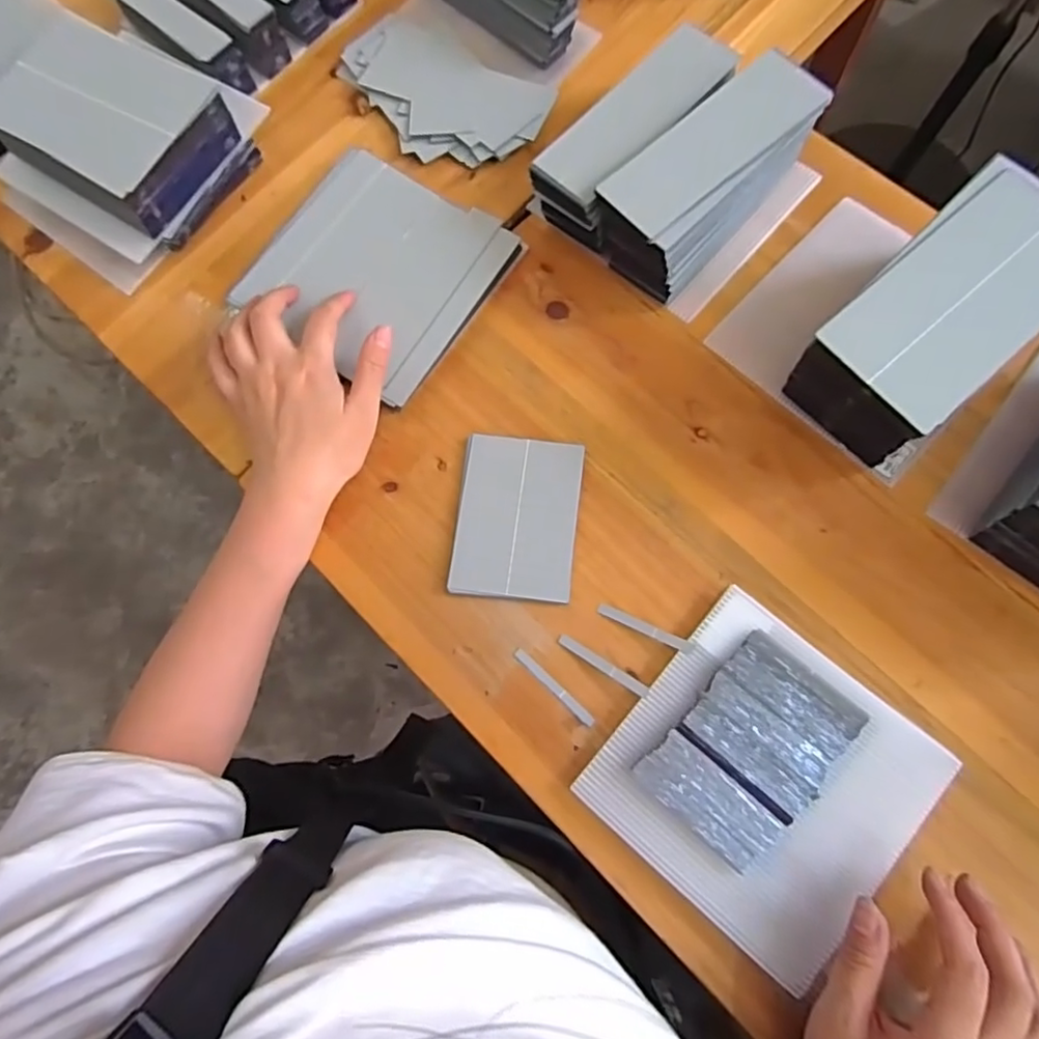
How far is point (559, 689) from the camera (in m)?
0.41
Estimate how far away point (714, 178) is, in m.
0.41
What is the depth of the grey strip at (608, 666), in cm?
40.5
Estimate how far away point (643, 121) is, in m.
0.44
